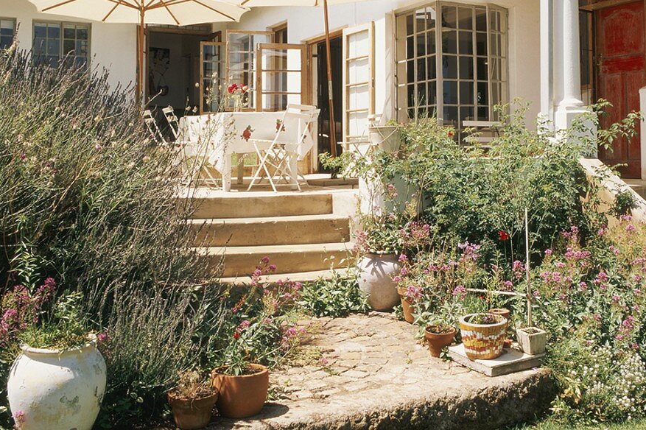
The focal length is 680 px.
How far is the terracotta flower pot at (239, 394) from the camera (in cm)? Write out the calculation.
Edges: (211, 384), (269, 384)
Real size ~ 29.5 cm
Apparent size = 269 - 211 = 58 px
Distance = focal length * real size / apparent size = 680 * 29.5 / 58 = 345.9 cm
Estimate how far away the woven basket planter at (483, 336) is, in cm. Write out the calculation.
Edges: (459, 325), (507, 325)
Real size ~ 29.7 cm
Apparent size = 507 - 459 = 48 px
Distance = focal length * real size / apparent size = 680 * 29.7 / 48 = 420.8 cm
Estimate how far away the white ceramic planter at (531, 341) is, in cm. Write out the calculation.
Edges: (517, 341), (546, 341)
Real size ~ 18.3 cm
Apparent size = 546 - 517 = 29 px
Distance = focal length * real size / apparent size = 680 * 18.3 / 29 = 429.1 cm
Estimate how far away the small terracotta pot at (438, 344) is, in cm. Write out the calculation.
Edges: (424, 336), (455, 336)
Real size ~ 20.4 cm
Apparent size = 455 - 424 = 31 px
Distance = focal length * real size / apparent size = 680 * 20.4 / 31 = 447.5 cm
